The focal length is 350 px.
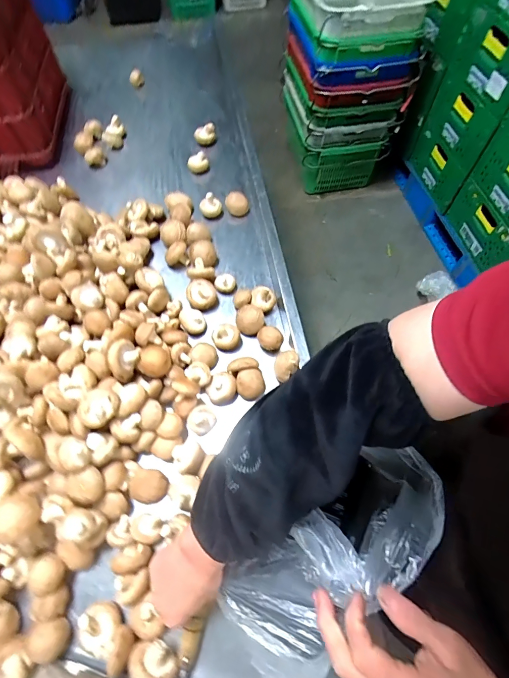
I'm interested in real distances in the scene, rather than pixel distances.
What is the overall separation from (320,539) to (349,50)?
5.309ft

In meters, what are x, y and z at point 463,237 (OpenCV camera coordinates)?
(0.926, -0.448, 1.529)

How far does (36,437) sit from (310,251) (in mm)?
1592

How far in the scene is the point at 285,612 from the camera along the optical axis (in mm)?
350

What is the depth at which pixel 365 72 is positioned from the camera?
1.375 meters

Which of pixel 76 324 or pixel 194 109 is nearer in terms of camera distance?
pixel 76 324

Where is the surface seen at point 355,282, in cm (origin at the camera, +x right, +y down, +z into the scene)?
(47.1, -26.4, 160.7)

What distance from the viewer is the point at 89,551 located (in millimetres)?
451

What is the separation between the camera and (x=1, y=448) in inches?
18.39

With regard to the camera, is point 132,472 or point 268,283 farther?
point 268,283

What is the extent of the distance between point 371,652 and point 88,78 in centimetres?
150.2

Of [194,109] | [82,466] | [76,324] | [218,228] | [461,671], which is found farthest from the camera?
[194,109]

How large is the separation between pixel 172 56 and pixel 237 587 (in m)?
1.412

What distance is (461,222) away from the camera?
1.527m

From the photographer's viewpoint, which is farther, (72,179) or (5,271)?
(72,179)

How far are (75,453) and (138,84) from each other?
105.2 cm

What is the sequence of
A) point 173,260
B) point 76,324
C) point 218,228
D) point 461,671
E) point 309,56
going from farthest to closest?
point 309,56
point 218,228
point 173,260
point 76,324
point 461,671

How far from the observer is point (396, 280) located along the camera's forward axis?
62.10 inches

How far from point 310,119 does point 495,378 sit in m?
1.622

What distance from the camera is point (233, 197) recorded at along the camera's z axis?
2.450 ft

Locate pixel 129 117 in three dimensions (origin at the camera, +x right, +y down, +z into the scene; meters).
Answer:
(-0.338, -0.596, 0.931)

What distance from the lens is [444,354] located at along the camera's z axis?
0.708ft

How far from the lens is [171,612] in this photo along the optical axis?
368 mm
